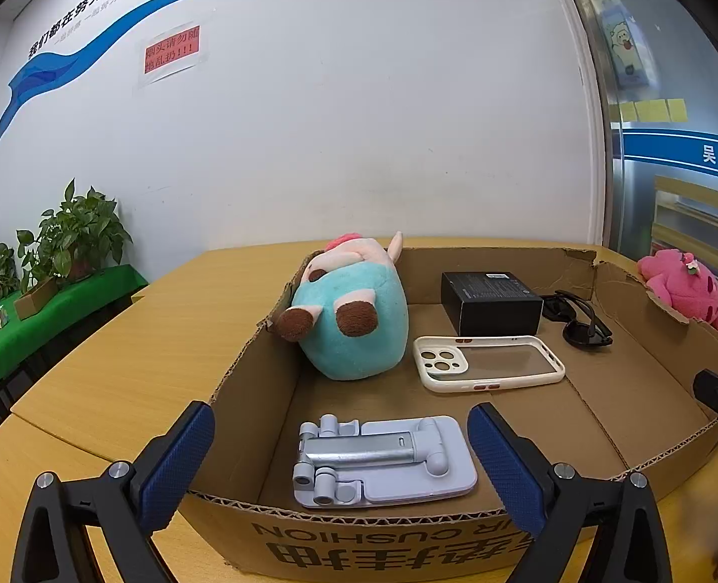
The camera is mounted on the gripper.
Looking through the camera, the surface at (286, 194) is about 841 mm away.
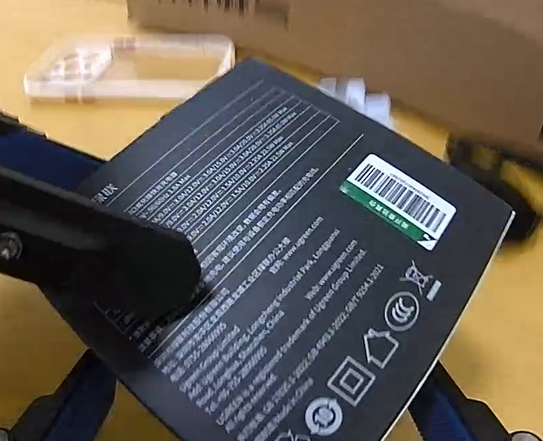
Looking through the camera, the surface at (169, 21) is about 308 mm away.
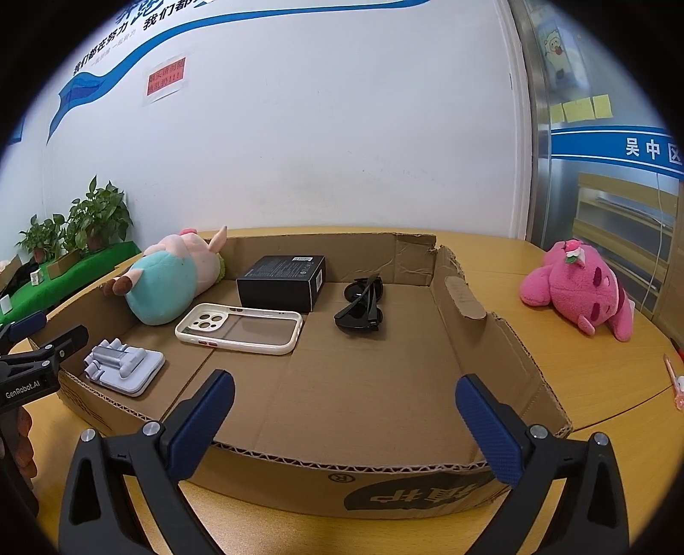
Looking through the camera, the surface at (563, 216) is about 640 mm away.
